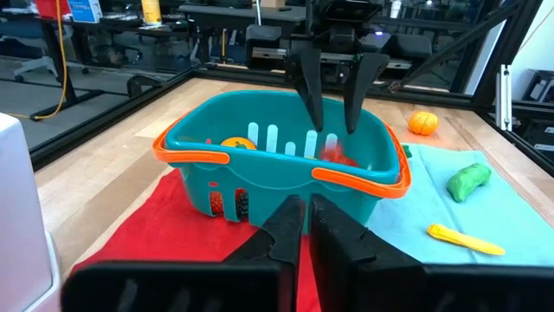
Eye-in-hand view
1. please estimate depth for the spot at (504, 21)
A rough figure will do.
Approx. 23 inches
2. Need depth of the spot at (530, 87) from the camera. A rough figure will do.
Approx. 128 inches
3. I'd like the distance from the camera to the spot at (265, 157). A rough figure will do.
Approx. 9 inches
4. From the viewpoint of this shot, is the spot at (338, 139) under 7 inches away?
Nope
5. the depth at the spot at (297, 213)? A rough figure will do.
Approx. 3 inches
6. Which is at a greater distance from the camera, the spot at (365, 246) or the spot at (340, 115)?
The spot at (340, 115)
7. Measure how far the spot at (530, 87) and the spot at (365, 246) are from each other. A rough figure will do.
Approx. 173 inches
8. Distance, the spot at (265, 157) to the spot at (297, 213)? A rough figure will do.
Approx. 6 inches
